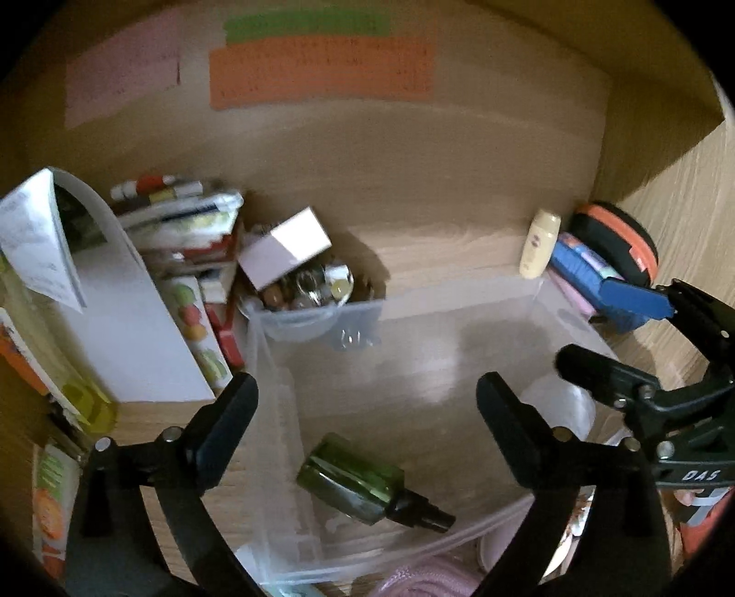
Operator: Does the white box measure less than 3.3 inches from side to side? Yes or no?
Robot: Yes
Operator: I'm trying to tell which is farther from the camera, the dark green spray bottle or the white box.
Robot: The white box
